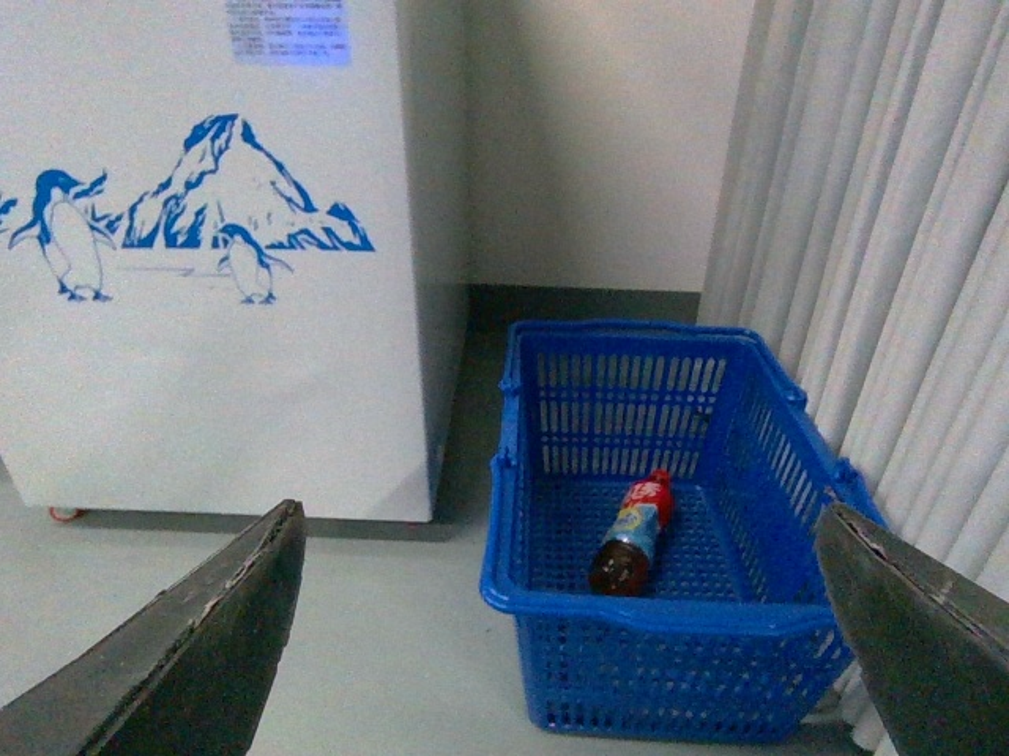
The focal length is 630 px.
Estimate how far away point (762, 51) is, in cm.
82.5
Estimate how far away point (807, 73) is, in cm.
66.7
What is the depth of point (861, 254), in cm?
56.3
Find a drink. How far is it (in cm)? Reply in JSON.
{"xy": [631, 534], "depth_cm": 74.7}
